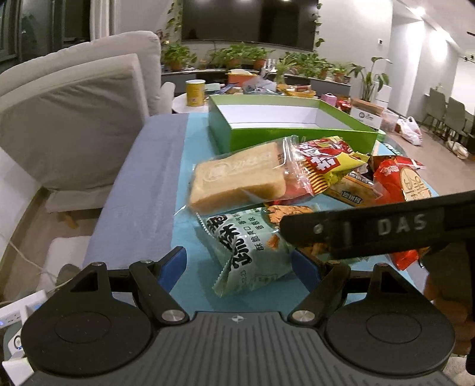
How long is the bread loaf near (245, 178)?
0.105 meters

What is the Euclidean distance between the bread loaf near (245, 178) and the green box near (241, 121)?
0.293 meters

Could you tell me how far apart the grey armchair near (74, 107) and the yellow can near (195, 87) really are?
0.571 meters

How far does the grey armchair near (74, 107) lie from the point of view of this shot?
0.407 meters

